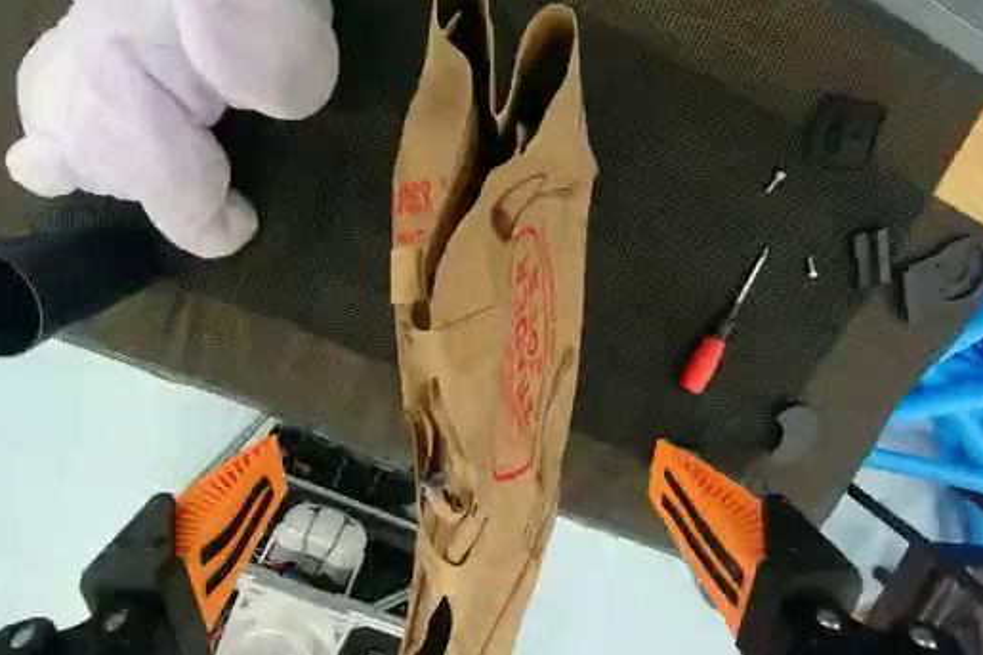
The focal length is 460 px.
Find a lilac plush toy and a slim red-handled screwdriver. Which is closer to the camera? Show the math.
Lilac plush toy: pixel (155, 10), depth: about 27.0 cm
Slim red-handled screwdriver: pixel (705, 361), depth: about 50.1 cm
Comparison: 27.0 < 50.1
Closer: lilac plush toy
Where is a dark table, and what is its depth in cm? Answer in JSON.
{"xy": [661, 125], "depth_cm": 44.6}
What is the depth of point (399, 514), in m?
1.124
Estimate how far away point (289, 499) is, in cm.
93.3
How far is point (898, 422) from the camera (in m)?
1.281
